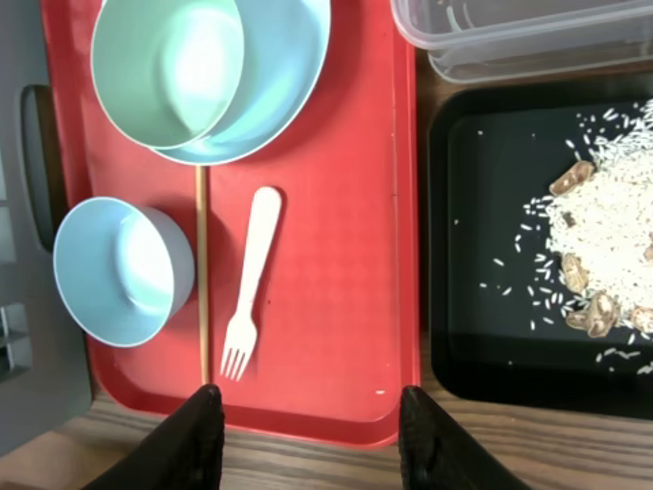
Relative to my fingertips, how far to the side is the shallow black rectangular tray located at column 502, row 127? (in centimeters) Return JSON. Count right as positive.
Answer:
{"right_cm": 12}
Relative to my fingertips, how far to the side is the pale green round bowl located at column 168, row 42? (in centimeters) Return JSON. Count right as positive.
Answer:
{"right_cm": -11}
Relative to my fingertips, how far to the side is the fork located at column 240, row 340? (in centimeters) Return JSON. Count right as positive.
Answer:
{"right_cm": -6}
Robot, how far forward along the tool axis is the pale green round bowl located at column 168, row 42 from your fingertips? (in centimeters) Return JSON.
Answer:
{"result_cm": 30}
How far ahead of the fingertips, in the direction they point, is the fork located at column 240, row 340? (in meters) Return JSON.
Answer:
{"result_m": 0.22}
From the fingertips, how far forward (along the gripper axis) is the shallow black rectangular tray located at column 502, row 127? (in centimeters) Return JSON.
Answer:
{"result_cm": 21}
